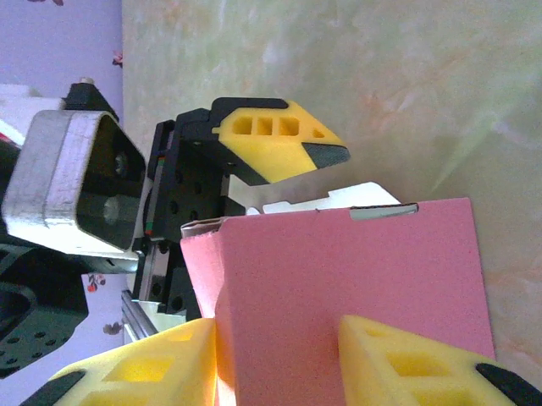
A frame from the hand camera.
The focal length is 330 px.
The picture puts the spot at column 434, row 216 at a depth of 131 millimetres.
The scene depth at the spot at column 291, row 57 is 246 millimetres.
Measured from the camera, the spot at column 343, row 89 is 209 millimetres away.
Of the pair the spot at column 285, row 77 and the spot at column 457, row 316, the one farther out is the spot at column 285, row 77.
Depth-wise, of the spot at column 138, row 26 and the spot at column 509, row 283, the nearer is the spot at column 509, row 283.
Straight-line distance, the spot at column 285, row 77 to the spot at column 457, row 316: 198 millimetres.
